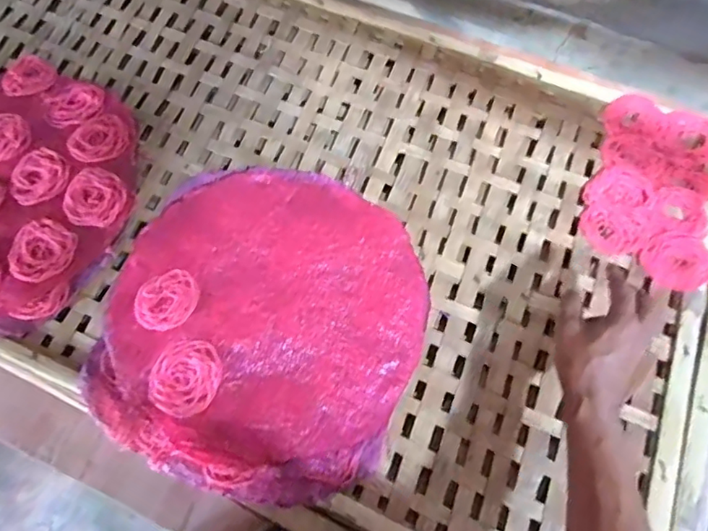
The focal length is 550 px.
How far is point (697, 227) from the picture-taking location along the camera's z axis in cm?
66.1

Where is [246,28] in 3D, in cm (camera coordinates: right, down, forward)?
(-15.5, -34.2, 74.9)

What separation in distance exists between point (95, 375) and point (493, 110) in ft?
1.924

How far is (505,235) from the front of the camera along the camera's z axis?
2.230 feet

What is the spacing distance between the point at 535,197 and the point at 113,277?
528 mm

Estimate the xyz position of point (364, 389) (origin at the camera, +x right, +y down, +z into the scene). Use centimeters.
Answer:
(1.1, 13.2, 61.5)

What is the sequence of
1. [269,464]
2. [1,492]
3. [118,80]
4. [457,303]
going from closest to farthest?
[269,464] < [457,303] < [118,80] < [1,492]

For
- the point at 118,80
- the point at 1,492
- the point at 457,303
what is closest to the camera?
the point at 457,303

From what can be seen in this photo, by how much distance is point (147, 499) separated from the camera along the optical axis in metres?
0.630

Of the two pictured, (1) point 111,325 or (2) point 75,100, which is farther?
(2) point 75,100

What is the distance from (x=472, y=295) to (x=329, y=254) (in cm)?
17.4

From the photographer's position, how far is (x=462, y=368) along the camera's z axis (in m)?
0.634

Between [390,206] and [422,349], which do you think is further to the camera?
[390,206]

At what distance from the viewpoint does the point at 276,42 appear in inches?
29.29

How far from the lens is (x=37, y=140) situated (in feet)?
2.223

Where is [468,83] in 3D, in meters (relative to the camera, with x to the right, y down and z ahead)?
(0.157, -0.251, 0.735)

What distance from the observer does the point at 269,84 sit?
0.728 metres

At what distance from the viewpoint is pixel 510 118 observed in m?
0.721

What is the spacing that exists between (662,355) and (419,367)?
268mm

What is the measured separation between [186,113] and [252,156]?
11.4 cm

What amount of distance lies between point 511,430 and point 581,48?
22.81 inches

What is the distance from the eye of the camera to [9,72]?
2.341ft

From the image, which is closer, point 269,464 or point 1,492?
point 269,464
